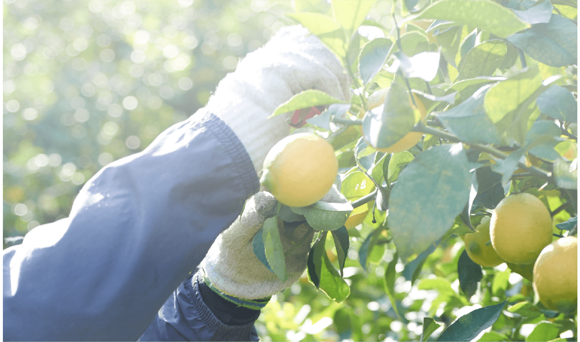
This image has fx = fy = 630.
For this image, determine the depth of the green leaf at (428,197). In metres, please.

0.465 metres

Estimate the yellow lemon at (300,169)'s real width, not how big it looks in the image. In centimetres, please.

6.6 centimetres

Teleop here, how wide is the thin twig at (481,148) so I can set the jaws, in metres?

0.005 metres

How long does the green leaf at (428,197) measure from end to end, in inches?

3.6 inches

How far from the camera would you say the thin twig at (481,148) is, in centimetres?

49.3 centimetres

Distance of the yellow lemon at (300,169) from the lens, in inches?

21.0 inches

